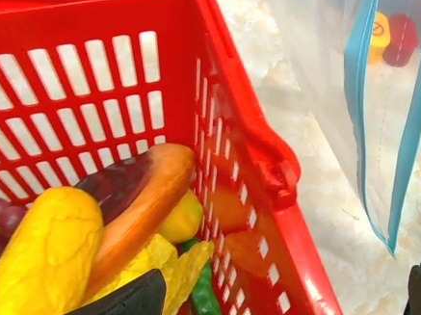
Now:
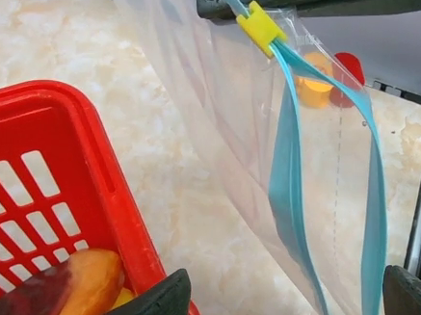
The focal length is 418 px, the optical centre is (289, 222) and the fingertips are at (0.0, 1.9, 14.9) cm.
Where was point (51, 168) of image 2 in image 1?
[159, 51]
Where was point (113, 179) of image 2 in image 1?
[230, 48]
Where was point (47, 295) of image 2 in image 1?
[129, 177]
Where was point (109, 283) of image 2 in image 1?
[185, 172]
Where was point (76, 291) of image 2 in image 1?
[156, 174]
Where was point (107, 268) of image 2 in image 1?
[184, 159]
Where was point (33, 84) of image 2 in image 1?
out of view
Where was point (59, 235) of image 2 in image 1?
[146, 125]
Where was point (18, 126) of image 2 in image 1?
[145, 4]
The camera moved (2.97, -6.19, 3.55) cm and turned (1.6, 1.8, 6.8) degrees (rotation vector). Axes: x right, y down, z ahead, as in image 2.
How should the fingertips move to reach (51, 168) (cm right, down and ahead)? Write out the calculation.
Match in image 1: (159, 51)
Lens distortion: small
With the camera's turn undone = (159, 51) rotated by (-1.6, -1.8, -6.8) degrees = (127, 80)
Disparity in y = 80 - 168 = -88 px
Pixels from centre = 80 - 222 = -142 px
Depth = (focal length * move down - pixels from centre * move ahead) / disparity = (418 * (-6.19) - (-142) * 3.55) / (-88) = (-2587.42 - (-504.1)) / (-88) = -2083.32 / (-88) = 23.7 cm
Right of the camera ~ -13.6 cm
Down from the camera ~ -3.1 cm
Offset = (right, down, depth) - fingertips = (-13.6, -3.1, 23.7) - (0.0, 1.9, 14.9) = (-13.6, -5.0, 8.8) cm
Between the fingers? no
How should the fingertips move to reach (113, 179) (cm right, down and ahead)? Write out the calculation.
Match in image 1: (230, 48)
Lens distortion: small
With the camera's turn undone = (230, 48) rotated by (-1.6, -1.8, -6.8) degrees = (198, 69)
Disparity in y = 69 - 179 = -110 px
Pixels from centre = 69 - 222 = -153 px
Depth = (focal length * move down - pixels from centre * move ahead) / disparity = (418 * (-6.19) - (-153) * 3.55) / (-110) = (-2587.42 - (-543.15)) / (-110) = -2044.27 / (-110) = 18.6 cm
Right of the camera = (x - centre x) * depth / focal length = (113 - 289) * 18.6 / 418 = -7.8 cm
Down from the camera = (y - centre y) * depth / focal length = (179 - 222) * 18.6 / 418 = -1.9 cm
Offset = (right, down, depth) - fingertips = (-7.8, -1.9, 18.6) - (0.0, 1.9, 14.9) = (-7.8, -3.8, 3.7) cm
Between the fingers? no
